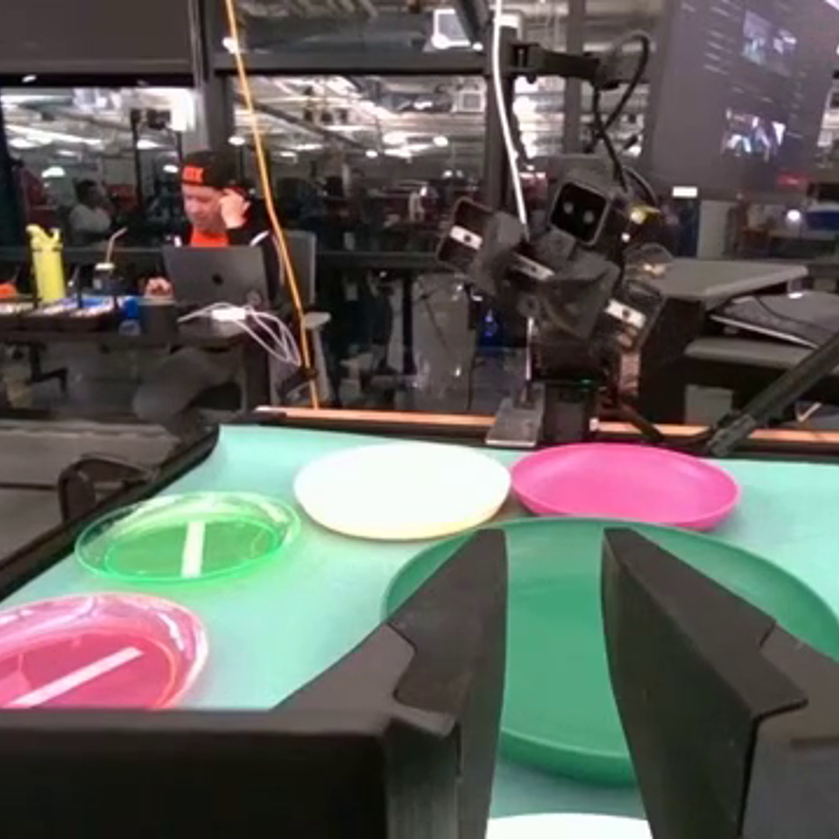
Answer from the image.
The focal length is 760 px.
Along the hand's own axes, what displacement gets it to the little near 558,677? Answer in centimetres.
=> right 3.1, down 20.9, forward 23.8
